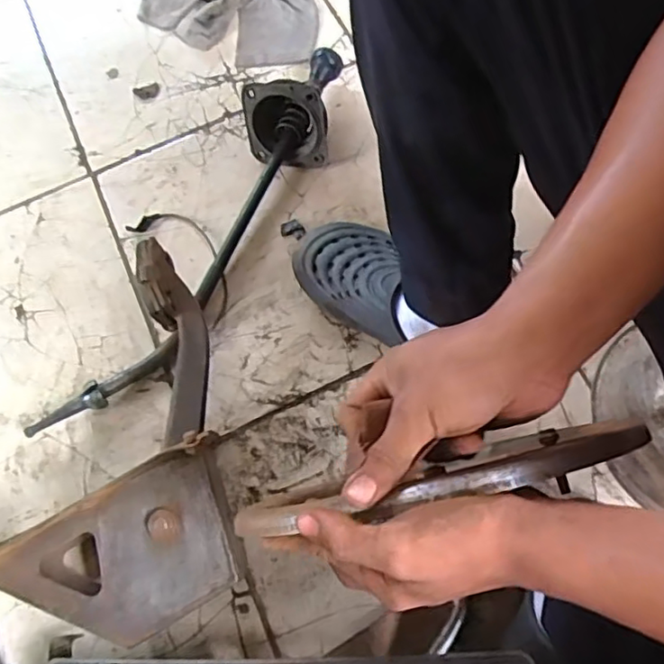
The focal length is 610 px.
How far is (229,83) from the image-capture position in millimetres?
819

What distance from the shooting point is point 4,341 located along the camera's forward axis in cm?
69.0

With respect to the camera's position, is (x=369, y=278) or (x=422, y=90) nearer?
(x=422, y=90)

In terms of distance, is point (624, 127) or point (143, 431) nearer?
point (624, 127)

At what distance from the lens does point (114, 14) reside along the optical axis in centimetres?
87.4

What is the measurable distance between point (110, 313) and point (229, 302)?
141 millimetres

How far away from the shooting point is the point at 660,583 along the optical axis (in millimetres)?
272

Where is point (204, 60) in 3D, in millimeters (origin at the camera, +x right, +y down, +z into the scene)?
(-179, -379, 839)

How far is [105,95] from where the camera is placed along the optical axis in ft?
2.705

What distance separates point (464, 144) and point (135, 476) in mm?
406

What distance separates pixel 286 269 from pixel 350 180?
0.144 metres

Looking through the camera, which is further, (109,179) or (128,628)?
(109,179)

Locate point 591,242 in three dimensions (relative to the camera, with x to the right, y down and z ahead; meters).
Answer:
(0.134, -0.046, 0.314)

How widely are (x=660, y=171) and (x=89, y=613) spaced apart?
54.7 cm

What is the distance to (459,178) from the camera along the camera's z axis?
47.2 centimetres

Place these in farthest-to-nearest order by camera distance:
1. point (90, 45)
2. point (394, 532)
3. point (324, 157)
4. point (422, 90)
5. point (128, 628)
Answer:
point (90, 45) > point (324, 157) > point (128, 628) > point (422, 90) > point (394, 532)

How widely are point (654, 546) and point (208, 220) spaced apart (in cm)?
60.0

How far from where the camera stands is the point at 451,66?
40.6 centimetres

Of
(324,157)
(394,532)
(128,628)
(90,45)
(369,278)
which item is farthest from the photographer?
(90,45)

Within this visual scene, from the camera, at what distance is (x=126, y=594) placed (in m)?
0.535

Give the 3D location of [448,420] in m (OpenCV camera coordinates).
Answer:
(0.062, 0.047, 0.324)

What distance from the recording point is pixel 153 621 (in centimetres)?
53.0

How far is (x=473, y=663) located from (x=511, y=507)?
218mm
